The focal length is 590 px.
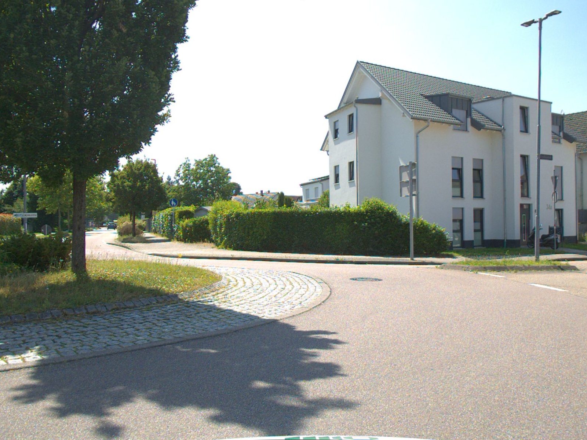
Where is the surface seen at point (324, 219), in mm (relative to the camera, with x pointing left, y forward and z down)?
(-1439, 27774, -27)

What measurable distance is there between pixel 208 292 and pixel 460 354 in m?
5.60

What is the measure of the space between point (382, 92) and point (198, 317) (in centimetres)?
2782

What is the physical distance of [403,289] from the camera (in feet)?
41.2

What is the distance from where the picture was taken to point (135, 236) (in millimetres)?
46241

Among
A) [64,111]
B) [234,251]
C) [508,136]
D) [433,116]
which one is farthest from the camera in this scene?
[508,136]

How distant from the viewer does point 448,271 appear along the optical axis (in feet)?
56.6

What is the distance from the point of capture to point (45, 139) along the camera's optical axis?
978 centimetres

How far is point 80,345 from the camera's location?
654 cm

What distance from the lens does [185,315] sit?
8.57 meters

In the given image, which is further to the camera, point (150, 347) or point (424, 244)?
point (424, 244)

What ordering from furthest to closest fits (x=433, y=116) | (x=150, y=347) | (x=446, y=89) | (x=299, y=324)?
1. (x=446, y=89)
2. (x=433, y=116)
3. (x=299, y=324)
4. (x=150, y=347)

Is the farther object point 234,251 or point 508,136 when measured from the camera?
point 508,136

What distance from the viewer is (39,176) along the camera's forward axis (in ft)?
33.5

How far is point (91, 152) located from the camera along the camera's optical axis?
10.1m

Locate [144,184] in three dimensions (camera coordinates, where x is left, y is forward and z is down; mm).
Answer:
(10963, 43786, -2517)

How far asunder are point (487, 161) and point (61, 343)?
3266 cm

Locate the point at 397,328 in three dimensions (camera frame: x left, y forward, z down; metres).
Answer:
(-1.40, 8.00, 1.40)

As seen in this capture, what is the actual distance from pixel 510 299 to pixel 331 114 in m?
29.6

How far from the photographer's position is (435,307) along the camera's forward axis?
991 centimetres

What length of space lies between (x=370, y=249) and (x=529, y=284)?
1317 cm

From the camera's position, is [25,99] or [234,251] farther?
[234,251]

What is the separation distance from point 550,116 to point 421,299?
100 ft
